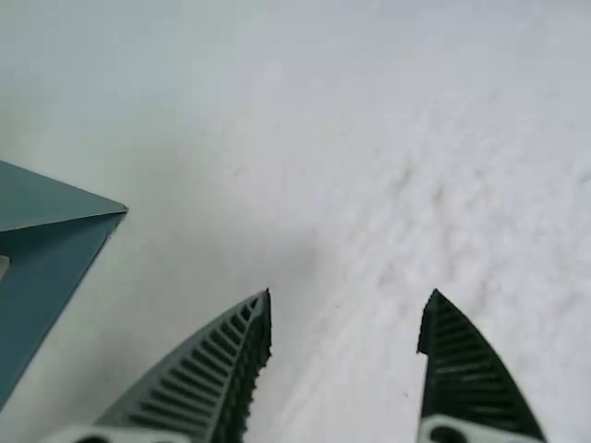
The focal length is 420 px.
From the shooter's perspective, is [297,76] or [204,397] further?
[297,76]

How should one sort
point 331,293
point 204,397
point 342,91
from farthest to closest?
point 342,91, point 331,293, point 204,397

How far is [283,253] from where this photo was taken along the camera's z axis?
0.608ft

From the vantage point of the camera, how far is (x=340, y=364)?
0.17 m

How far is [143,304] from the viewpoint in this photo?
17.8 centimetres

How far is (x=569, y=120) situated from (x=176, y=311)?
0.672ft

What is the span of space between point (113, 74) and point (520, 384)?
238 millimetres

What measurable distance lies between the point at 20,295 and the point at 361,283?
14.3 centimetres

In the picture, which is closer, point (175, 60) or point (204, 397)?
point (204, 397)

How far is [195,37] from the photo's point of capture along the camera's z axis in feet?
0.76

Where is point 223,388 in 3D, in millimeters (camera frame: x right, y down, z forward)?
(-13, 36, 88)

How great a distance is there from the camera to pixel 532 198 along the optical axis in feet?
0.63

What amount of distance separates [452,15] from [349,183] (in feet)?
0.38

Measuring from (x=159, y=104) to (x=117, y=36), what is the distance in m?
0.05

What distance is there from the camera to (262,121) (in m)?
0.21

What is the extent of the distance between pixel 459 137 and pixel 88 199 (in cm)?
17.5

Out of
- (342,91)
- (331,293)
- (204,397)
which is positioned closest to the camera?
(204,397)

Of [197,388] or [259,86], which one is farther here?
[259,86]

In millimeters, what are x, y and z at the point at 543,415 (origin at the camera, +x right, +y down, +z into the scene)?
(98, 76, 159)

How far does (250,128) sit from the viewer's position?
209 millimetres

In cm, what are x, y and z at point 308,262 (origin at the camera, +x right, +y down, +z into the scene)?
(1.0, 2.0, 18.3)

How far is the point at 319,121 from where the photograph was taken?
210mm

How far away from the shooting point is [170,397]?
0.278 feet
